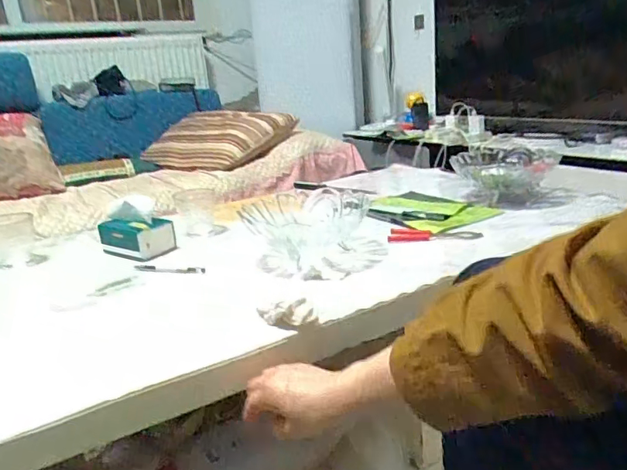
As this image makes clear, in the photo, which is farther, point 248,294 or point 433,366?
point 248,294

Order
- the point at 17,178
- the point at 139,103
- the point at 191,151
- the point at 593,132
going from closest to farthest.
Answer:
the point at 593,132, the point at 17,178, the point at 191,151, the point at 139,103

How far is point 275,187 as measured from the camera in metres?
1.87

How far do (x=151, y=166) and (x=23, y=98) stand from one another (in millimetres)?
839

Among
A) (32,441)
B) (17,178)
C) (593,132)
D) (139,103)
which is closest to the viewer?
(32,441)

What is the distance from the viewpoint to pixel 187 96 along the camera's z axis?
2.80 metres

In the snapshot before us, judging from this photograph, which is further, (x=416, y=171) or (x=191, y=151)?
(x=191, y=151)

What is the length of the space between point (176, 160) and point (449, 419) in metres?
1.93

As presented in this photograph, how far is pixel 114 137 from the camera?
2.66 meters

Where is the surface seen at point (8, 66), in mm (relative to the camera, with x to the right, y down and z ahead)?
(-1429, -790, 2419)

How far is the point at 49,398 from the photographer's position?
30.11 inches

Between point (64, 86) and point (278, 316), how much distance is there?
7.783ft

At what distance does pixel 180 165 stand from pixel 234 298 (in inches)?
54.98

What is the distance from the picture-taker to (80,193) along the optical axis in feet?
6.11

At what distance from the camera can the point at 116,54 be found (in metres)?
2.66

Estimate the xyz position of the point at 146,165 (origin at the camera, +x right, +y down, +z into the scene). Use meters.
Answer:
(-0.728, -0.302, 2.250)

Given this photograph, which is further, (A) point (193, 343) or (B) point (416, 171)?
(B) point (416, 171)

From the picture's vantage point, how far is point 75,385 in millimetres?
781

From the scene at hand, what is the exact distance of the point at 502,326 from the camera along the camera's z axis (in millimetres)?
376

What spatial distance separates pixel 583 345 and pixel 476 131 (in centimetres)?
172.8

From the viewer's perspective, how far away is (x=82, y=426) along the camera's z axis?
20.17 inches

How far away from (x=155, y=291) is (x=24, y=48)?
7.304ft

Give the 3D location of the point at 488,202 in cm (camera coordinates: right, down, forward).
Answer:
(38.1, -7.1, 112.0)
